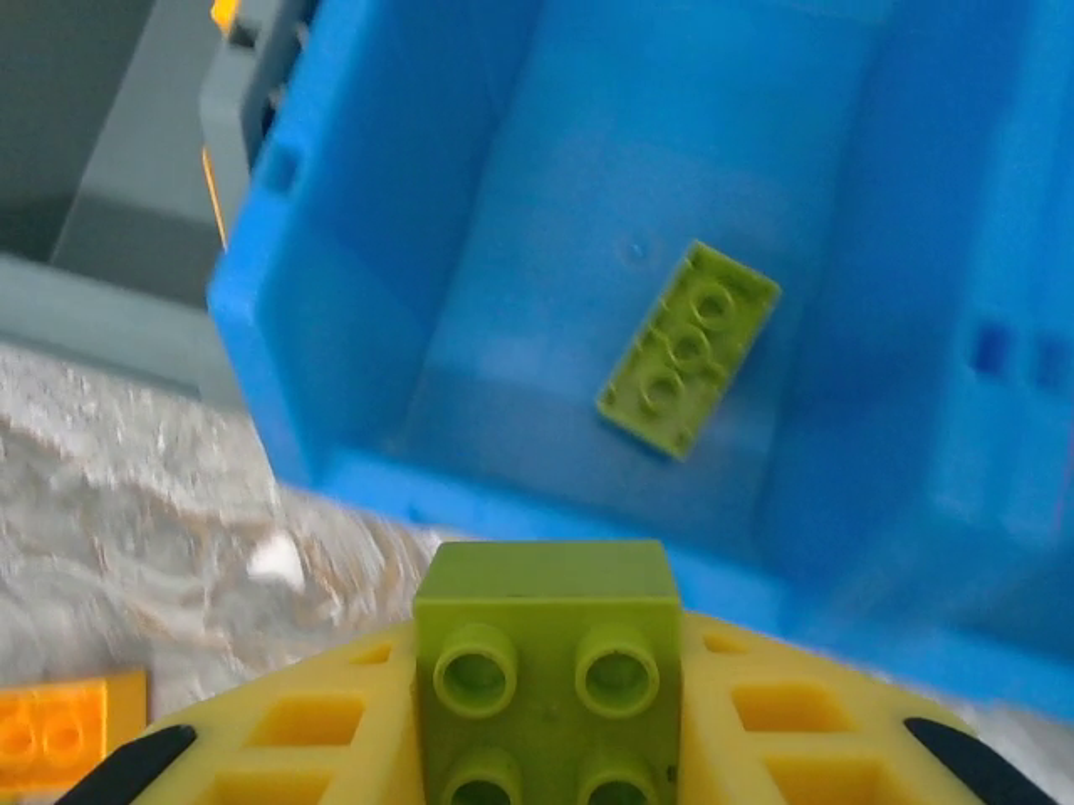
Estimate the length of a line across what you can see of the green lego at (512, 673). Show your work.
Physical size ≈ 3.0 cm
Edges: (418, 673), (678, 673)
Apparent size = 678 - 418 = 260 px
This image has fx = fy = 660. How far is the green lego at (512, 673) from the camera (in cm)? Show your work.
Distance from the camera = focal length * physical size / apparent size = 660 * 3.0 / 260 = 7.6 cm
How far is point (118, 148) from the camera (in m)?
0.260
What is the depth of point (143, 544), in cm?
23.7
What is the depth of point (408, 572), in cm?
22.8
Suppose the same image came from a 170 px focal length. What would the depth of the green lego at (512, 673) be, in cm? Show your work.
Distance from the camera = focal length * physical size / apparent size = 170 * 3.0 / 260 = 2.0 cm
